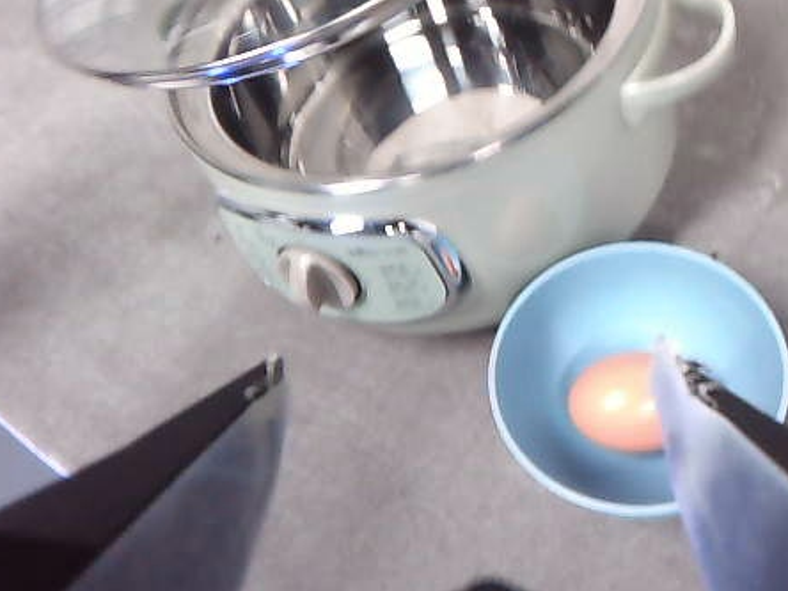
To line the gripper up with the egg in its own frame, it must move 0.120 m down.
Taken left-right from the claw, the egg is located 0.060 m right.
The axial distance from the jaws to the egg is 0.172 m.
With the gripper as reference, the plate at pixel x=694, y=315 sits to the right.
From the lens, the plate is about 0.362 m away.
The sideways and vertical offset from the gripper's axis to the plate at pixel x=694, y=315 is 0.099 m right and 0.098 m down.
